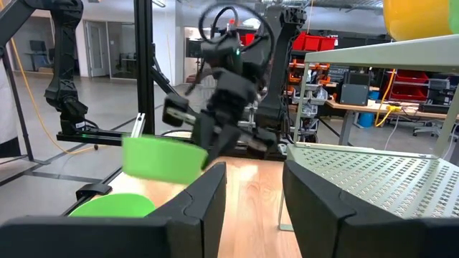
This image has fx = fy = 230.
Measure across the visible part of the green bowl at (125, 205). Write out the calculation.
Real span: about 10.6 cm
Opposite edges: (82, 205), (153, 205)
Span in pixels = 153 - 82 = 71 px
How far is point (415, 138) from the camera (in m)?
3.735
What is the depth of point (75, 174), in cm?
225.4
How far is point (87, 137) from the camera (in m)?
0.712
